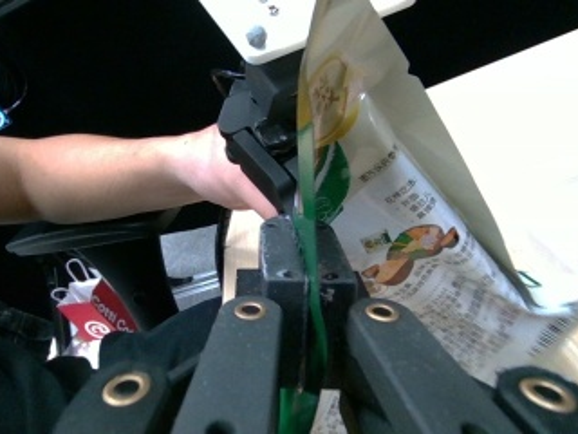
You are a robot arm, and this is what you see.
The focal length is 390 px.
What is the true 3D distance from pixel (503, 156) to pixel (8, 56)?
A) 114.2 cm
B) 250.5 cm
C) 549.3 cm
D) 52.1 cm
Answer: A
Tell me which of pixel (55, 228) and pixel (358, 230) is more distant from the lens.
A) pixel (55, 228)
B) pixel (358, 230)
Answer: A
In this image, which is closer: pixel (8, 56) or pixel (83, 196)?
A) pixel (8, 56)
B) pixel (83, 196)
Answer: B
Depth-wise, pixel (105, 263) or pixel (503, 156): which comes first?
A) pixel (105, 263)
B) pixel (503, 156)
Answer: B
From this vantage point, how far off is pixel (253, 219)?
A) 19.3 cm
B) 41.1 cm
Answer: B
